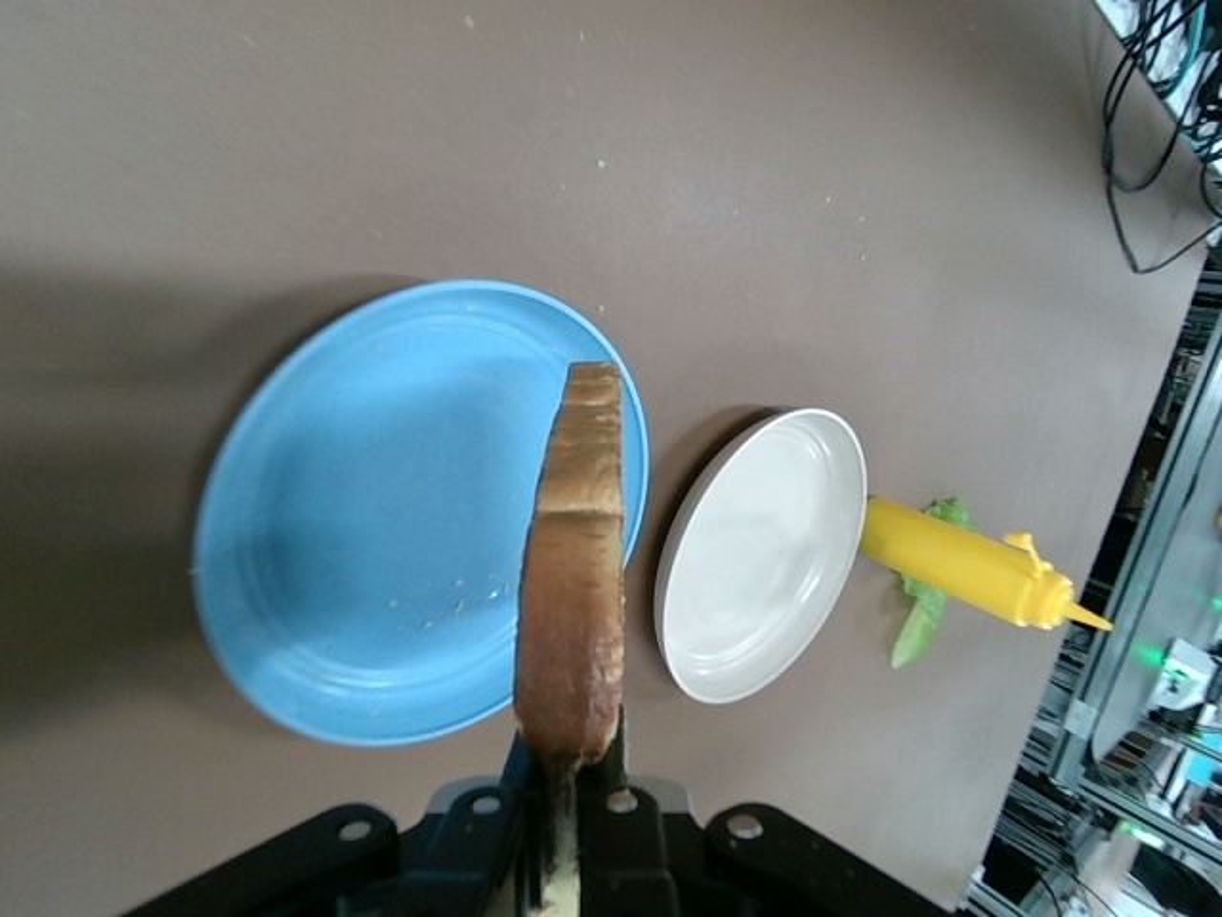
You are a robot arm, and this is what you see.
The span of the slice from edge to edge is 1.8cm.
